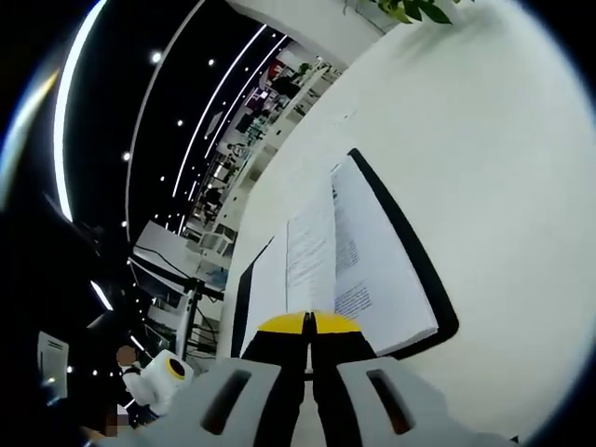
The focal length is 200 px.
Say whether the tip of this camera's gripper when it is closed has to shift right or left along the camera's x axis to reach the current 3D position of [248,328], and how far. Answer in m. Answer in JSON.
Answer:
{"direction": "left", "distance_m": 0.127}

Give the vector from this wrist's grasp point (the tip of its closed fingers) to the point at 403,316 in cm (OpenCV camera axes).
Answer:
(7.2, 0.6, 0.2)

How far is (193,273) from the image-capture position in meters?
4.03

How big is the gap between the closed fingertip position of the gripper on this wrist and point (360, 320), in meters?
0.06

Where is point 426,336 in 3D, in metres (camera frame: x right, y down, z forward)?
(0.090, 0.081, 0.111)

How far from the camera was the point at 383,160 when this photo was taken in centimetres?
24.8

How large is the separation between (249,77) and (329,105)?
6586 millimetres

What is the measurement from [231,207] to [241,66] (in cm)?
516.6

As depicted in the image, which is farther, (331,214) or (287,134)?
(287,134)

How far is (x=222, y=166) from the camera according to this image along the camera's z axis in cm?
551.1

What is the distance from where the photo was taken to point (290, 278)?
303mm

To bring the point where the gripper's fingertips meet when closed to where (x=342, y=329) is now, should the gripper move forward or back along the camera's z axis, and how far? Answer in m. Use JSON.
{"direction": "back", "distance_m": 0.039}

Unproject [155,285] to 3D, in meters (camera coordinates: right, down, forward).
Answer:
(-0.554, 0.210, 0.546)

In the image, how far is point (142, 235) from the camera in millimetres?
3695

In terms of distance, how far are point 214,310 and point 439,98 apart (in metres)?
2.32

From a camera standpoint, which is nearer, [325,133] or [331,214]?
[331,214]

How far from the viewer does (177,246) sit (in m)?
4.15

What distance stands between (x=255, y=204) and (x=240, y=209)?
1978mm

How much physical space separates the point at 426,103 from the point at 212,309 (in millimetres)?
2309

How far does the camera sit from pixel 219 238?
10.324 feet

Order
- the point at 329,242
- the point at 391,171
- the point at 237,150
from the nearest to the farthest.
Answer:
the point at 391,171 < the point at 329,242 < the point at 237,150

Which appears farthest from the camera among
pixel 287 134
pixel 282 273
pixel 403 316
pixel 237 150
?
pixel 237 150

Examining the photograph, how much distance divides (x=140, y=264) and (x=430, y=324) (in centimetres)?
71.2

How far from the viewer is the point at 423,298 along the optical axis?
12.2cm

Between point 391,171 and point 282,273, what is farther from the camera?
point 282,273

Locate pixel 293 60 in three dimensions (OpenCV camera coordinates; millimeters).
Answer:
(-386, -5525, 4689)

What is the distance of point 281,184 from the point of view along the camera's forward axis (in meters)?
0.64
